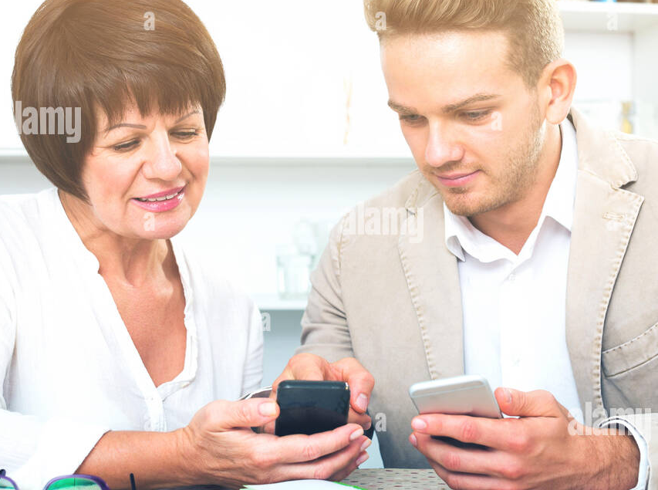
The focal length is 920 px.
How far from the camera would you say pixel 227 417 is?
1.23 meters

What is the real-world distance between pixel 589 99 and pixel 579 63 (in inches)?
5.9

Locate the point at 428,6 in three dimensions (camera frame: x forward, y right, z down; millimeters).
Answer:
(1591, 172, -412)

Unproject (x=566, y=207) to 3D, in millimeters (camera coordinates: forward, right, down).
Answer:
(1735, 453, -71)

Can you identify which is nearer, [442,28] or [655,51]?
[442,28]

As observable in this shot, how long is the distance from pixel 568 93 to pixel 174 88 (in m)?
0.74

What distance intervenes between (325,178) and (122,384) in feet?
6.98

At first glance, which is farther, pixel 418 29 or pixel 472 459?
pixel 418 29

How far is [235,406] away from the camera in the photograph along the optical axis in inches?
48.6

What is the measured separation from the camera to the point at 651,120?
11.4 ft

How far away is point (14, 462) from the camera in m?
1.28

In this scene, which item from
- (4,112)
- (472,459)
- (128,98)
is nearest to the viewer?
(472,459)

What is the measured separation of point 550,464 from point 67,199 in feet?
3.47

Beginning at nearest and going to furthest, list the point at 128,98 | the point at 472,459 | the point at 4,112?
the point at 472,459 < the point at 128,98 < the point at 4,112

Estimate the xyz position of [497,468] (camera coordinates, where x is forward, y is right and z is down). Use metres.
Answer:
(1.14, 0.21, 0.28)

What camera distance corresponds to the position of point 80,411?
159 centimetres

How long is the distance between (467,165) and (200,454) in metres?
0.71

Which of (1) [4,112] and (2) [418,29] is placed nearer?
(2) [418,29]

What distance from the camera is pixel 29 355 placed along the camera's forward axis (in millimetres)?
1578

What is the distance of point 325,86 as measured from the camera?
3392 mm

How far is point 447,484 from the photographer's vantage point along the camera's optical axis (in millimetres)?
1296

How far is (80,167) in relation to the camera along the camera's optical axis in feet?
5.39

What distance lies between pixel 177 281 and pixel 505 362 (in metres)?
0.68
